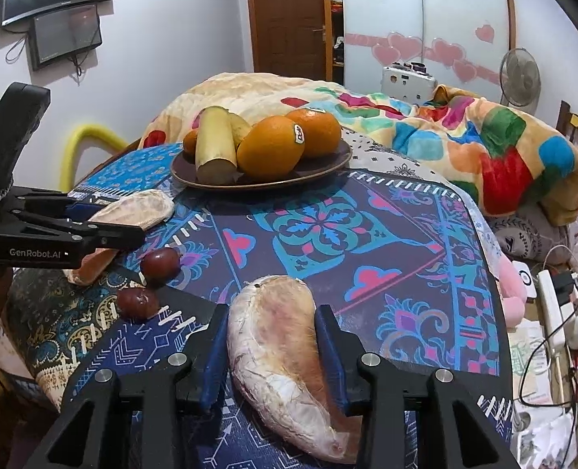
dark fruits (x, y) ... x=160, y=262
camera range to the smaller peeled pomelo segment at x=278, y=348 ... 0.087 m
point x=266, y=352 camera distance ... 0.087 m
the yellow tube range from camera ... 0.830 m
